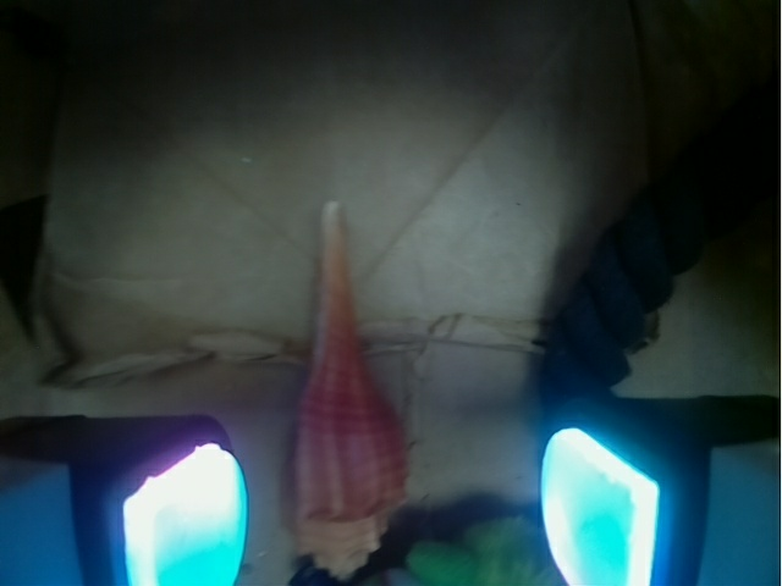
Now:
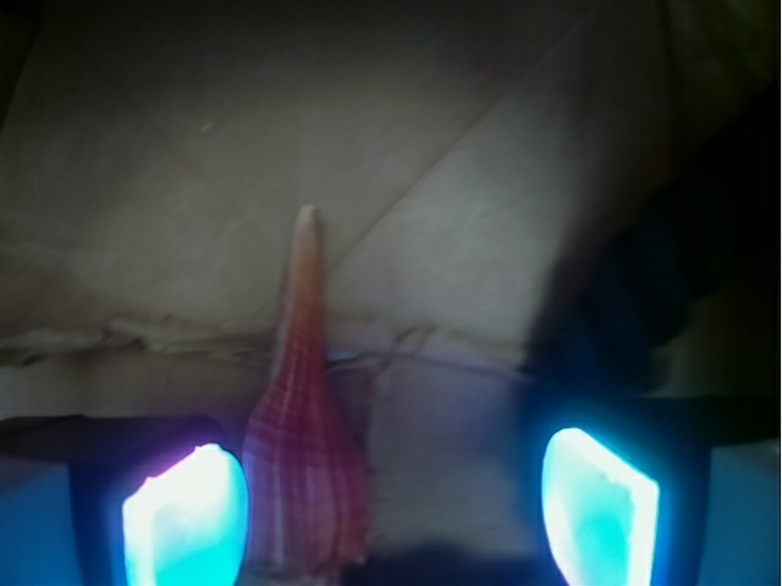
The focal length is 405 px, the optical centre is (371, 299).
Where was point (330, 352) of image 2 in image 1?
[369, 337]
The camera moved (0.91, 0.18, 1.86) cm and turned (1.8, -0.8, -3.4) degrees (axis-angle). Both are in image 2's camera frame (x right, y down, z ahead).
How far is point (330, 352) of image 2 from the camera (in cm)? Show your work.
Same point in image 1: (369, 337)
Lens distortion: small
Corrected for the turn = (369, 337) rotated by (-1.8, 0.8, 3.4) degrees = (372, 350)
Parallax in x = 372 − 330 = 42 px
Pixels from centre = 372 − 371 = 1 px
Depth = (focal length × move right − pixels from centre × move ahead) ÷ parallax = (405 × 0.91 − 1 × 1.86) ÷ 42 = (368.55 − 1.86) ÷ 42 = 366.69 ÷ 42 = 8.7 cm
